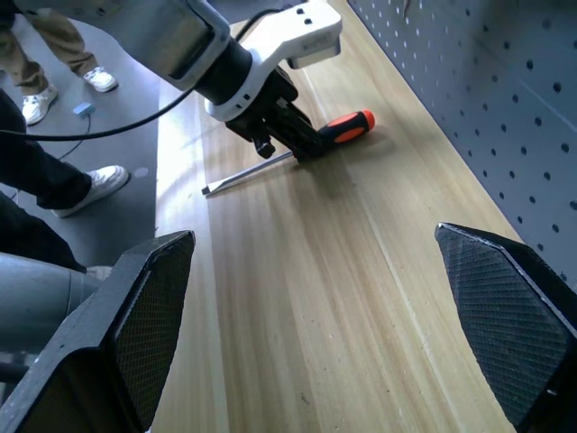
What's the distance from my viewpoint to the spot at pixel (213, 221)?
Roughly 329 mm from the viewpoint.

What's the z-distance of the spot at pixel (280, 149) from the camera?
About 367 mm.

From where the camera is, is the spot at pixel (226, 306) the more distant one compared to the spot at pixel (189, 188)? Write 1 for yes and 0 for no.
0

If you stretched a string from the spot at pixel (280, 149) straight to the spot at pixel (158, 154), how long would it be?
144 mm or so.

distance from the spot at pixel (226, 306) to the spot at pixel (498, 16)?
274 mm or so.

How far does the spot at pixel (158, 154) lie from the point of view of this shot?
403 mm from the camera.

